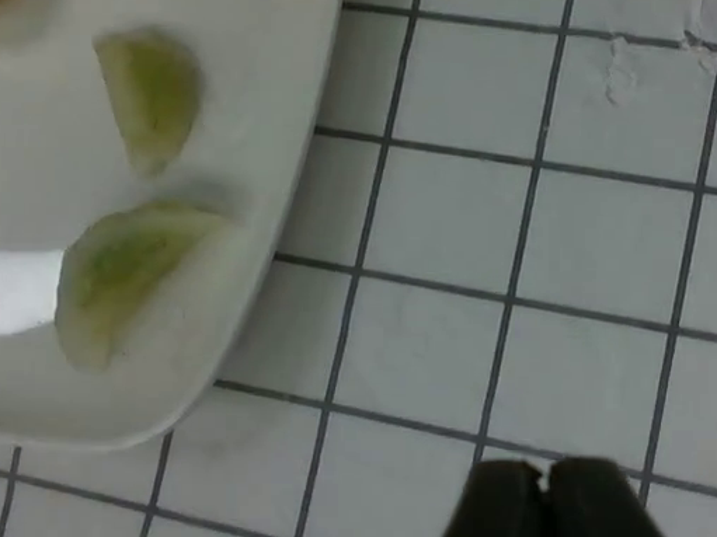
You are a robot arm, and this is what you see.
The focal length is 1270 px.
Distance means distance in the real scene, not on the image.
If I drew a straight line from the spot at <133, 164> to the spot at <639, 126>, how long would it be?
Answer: ~6.1 inches
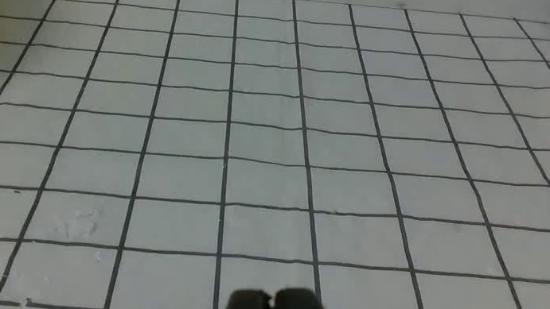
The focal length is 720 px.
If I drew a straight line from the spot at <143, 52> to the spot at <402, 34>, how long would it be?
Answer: ~8.1 inches
